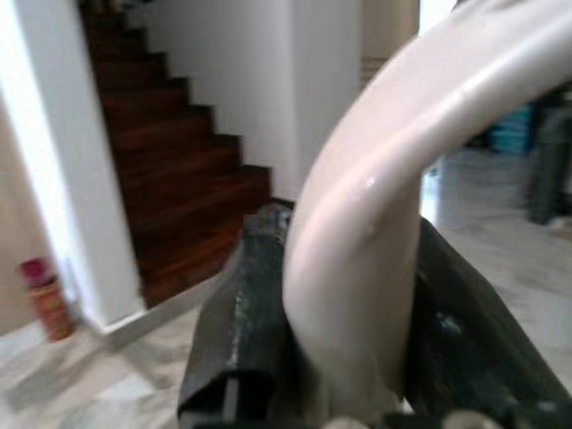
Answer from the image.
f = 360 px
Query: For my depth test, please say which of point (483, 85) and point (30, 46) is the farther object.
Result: Of point (483, 85) and point (30, 46), the more distant from the viewpoint is point (30, 46).
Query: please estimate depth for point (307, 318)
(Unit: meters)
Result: From the lens, point (307, 318) is about 0.062 meters away.
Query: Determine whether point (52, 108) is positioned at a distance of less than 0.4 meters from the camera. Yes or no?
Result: No
